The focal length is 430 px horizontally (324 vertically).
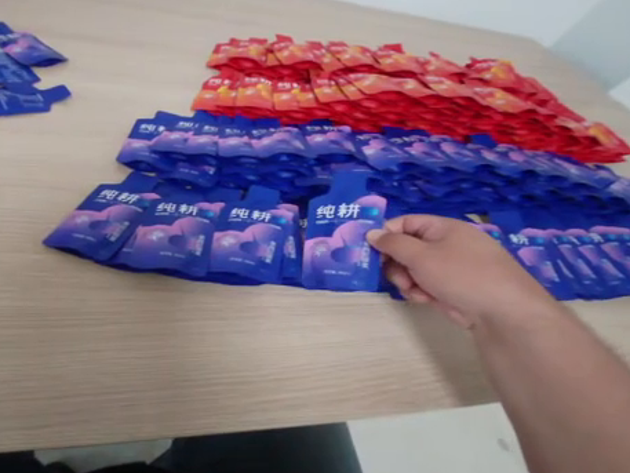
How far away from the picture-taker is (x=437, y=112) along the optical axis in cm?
59.9

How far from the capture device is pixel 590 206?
62.0cm

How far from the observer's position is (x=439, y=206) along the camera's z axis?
531 mm

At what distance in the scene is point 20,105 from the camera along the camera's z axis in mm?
407

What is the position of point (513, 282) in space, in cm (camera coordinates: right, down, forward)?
(12.0, 3.7, 30.8)

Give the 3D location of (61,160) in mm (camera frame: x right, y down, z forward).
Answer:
(-253, -102, 382)

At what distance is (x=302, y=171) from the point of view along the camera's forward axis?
45.8cm

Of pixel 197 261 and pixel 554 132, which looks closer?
pixel 197 261

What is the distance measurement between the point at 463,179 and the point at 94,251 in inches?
16.20

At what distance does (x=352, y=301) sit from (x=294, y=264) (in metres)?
0.079

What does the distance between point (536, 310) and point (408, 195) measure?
0.244 m

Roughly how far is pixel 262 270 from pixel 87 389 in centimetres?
17.1

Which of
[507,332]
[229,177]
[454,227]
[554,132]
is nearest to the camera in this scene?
[507,332]

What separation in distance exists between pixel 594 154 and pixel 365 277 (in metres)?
0.570

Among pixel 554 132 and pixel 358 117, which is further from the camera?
pixel 554 132

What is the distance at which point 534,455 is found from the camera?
12.46 inches

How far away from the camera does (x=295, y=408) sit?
32.6 centimetres

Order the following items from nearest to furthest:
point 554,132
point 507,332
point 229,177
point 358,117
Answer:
point 507,332
point 229,177
point 358,117
point 554,132

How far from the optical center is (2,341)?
267mm

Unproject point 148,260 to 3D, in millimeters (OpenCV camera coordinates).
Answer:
(-134, 26, 326)

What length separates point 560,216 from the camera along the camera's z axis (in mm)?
597

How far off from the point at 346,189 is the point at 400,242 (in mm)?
88

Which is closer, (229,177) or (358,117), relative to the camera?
(229,177)
